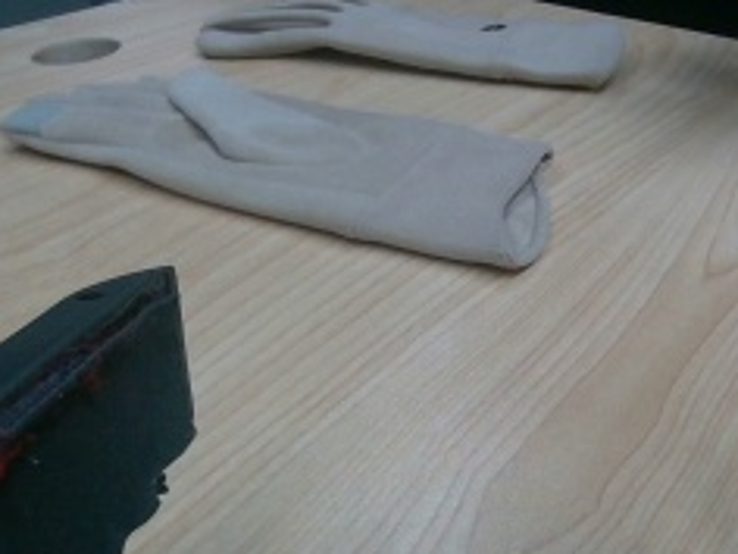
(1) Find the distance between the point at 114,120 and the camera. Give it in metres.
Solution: about 0.303 metres
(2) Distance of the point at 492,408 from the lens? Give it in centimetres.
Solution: about 17.1 centimetres
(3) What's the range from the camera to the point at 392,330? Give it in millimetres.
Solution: about 200 millimetres
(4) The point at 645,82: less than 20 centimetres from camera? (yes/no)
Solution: no
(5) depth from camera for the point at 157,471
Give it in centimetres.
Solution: about 8.6 centimetres
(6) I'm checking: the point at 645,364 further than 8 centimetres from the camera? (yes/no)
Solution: yes
